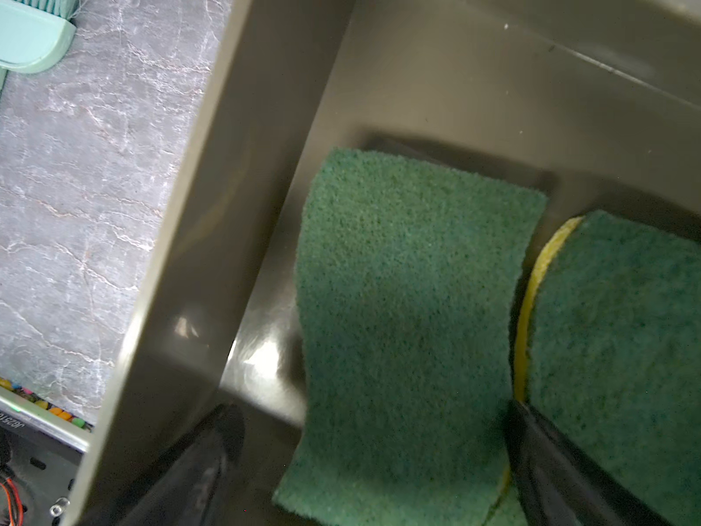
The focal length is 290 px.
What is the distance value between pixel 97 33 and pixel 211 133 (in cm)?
32.1

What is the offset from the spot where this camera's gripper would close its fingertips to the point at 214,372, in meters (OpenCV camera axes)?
(-0.058, -0.011, 0.019)

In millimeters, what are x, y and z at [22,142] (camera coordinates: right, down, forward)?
(-286, -98, 277)

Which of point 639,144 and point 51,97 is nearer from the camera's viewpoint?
point 639,144

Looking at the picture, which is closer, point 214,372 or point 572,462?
point 572,462

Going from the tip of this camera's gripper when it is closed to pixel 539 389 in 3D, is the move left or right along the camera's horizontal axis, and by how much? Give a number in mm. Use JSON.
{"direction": "right", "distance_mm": 52}

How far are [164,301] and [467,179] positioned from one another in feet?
0.285

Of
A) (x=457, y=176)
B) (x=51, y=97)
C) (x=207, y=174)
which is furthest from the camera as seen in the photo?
(x=51, y=97)

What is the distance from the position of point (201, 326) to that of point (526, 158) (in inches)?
4.73

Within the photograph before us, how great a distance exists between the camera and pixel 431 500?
94 mm

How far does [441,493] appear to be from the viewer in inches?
3.68

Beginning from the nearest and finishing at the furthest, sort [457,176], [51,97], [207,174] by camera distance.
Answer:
[207,174], [457,176], [51,97]

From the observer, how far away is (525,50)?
0.098 metres

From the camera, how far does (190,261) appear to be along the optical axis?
75mm

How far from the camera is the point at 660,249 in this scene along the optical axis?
0.084m

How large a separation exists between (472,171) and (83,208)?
32.7cm

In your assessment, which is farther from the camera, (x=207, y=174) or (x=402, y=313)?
(x=402, y=313)

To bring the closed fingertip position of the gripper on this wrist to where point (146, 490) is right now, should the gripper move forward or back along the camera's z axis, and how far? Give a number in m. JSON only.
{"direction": "back", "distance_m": 0.026}

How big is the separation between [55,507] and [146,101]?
0.342 meters

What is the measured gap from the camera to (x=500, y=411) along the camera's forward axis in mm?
90

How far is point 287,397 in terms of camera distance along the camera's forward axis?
0.121 m

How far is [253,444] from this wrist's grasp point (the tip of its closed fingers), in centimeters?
5.6

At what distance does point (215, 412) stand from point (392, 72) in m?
0.122

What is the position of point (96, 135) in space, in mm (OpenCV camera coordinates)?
(-221, -104, 271)

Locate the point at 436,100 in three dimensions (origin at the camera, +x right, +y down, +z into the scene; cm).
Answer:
(3.1, -5.5, 10.4)

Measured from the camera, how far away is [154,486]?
0.071 metres

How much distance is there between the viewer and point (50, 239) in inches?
10.97
